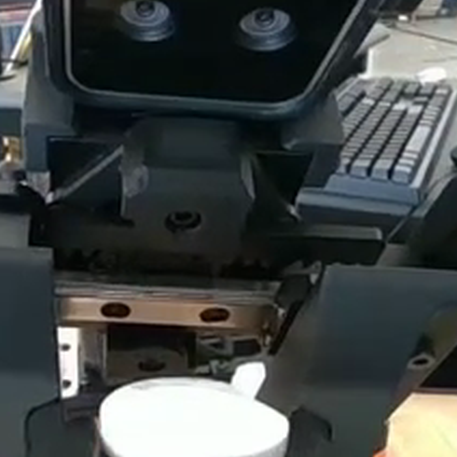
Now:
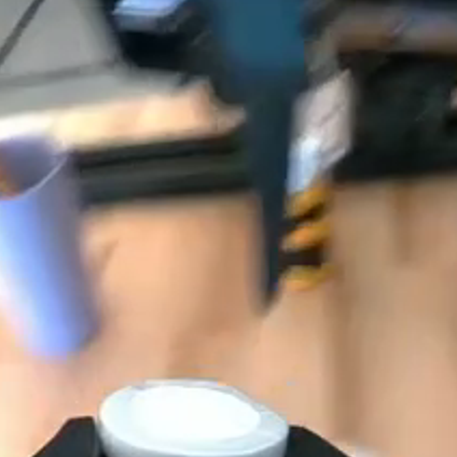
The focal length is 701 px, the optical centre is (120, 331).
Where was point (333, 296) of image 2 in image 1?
out of view
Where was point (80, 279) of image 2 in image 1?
out of view
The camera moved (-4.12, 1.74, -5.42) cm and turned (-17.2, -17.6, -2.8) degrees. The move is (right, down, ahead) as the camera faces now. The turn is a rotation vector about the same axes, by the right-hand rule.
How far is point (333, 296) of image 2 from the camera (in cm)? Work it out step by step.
Same point in image 1: out of view, so can't triangulate
Depth ≈ 45.5 cm
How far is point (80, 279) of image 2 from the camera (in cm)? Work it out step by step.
Same point in image 1: out of view, so can't triangulate
Depth ≈ 44.6 cm
